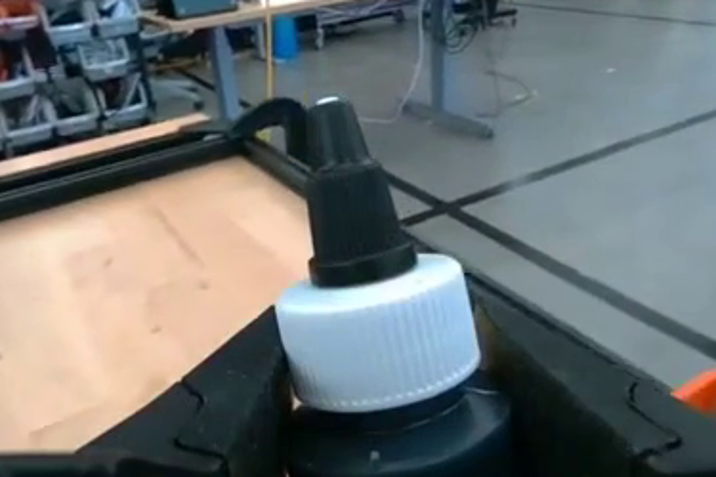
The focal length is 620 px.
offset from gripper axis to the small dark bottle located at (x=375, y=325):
Left by 0.1 inches / up by 0.6 inches.
